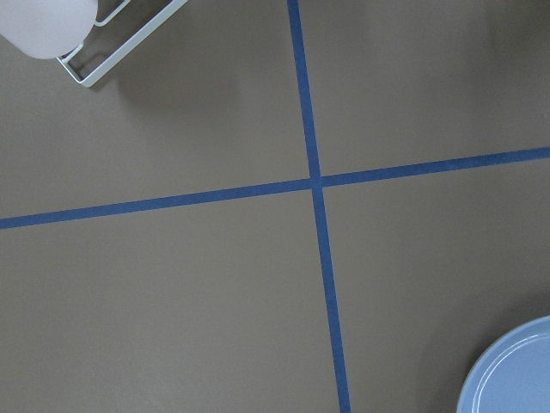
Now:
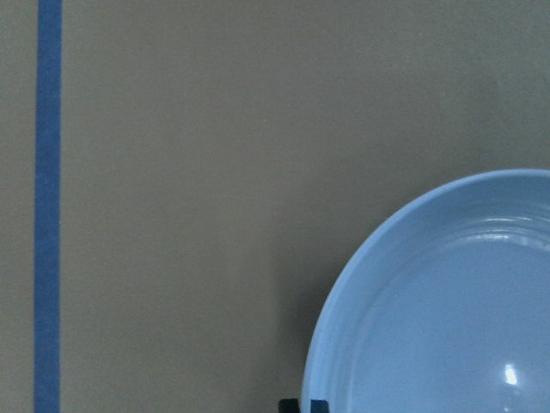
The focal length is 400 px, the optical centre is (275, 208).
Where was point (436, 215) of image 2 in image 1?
[524, 329]
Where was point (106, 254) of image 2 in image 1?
[362, 348]
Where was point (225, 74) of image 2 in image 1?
[409, 259]
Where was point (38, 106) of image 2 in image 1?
[324, 283]
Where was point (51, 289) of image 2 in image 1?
[339, 365]
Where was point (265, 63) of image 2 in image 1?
[429, 251]
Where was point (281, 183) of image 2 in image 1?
[441, 310]
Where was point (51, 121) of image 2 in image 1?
[330, 290]
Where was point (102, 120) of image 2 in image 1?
[353, 287]
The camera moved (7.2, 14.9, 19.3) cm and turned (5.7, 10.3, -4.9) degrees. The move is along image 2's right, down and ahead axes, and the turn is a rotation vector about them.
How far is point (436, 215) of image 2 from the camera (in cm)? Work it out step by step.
In image 1: (524, 329)
Lens distortion: small
Corrected for the turn = (524, 329) rotated by (-5.7, -10.3, 4.9) degrees = (428, 378)
Parallax in y = 378 − 215 = 163 px
Pixels from centre = 378 − 208 = 170 px
Depth = (focal length × move down − pixels from centre × move ahead) / parallax = (400 × 14.9 − 170 × 19.3) / 163 = (5960 − 3281) / 163 = 2679 / 163 = 16.4 cm
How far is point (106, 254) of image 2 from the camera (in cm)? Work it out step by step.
In image 1: (362, 348)
Lens distortion: small
Corrected for the turn = (362, 348) rotated by (-5.7, -10.3, 4.9) degrees = (277, 395)
Parallax in x = 277 − 106 = 171 px
Pixels from centre = 277 − 275 = 2 px
Depth = (focal length × move right − pixels from centre × move ahead) / parallax = (400 × 7.2 − 2 × 19.3) / 171 = (2880 − 38.6) / 171 = 2841.4 / 171 = 16.6 cm
